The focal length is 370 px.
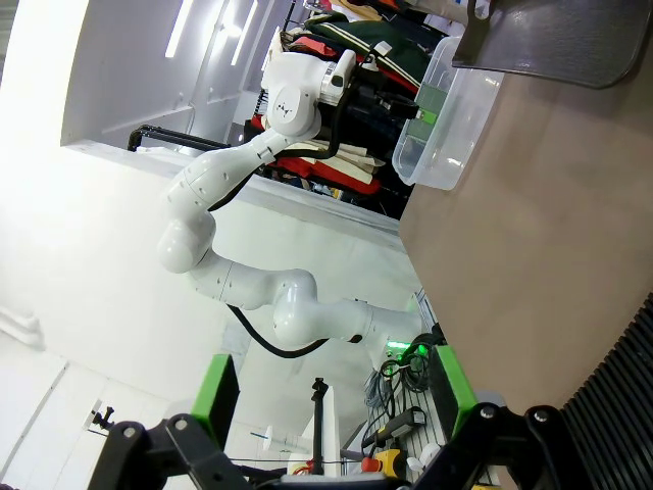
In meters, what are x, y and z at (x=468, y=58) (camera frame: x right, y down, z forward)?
(0.227, -0.313, 0.507)

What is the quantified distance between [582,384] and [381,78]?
61.6 centimetres

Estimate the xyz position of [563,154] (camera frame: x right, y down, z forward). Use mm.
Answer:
(317, -132, 412)

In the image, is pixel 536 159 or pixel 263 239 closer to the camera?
pixel 536 159

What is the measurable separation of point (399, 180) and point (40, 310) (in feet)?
8.938

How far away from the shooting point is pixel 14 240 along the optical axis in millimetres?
1905

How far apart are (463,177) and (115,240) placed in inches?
77.90

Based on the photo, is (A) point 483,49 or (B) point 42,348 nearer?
(A) point 483,49

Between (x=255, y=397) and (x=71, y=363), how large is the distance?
5.238ft

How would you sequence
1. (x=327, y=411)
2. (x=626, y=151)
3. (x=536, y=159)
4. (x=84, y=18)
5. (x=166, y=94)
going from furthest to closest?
1. (x=166, y=94)
2. (x=84, y=18)
3. (x=327, y=411)
4. (x=536, y=159)
5. (x=626, y=151)

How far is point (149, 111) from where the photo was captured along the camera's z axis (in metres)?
2.709

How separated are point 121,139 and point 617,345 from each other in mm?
2979

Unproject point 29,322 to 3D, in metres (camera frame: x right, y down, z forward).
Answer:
(-2.314, 0.536, 2.139)

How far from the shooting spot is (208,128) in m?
4.591

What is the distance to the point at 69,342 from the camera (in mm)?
2294

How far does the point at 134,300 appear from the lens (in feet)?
6.931

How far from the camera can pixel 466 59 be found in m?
0.510

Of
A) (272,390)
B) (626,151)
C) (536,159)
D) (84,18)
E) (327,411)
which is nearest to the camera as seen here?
(626,151)

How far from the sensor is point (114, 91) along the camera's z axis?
2048 mm

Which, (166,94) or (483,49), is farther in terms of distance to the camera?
(166,94)

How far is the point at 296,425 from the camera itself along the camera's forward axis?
2.470 metres

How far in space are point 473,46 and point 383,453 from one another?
35.87 inches

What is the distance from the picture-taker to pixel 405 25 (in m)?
2.629
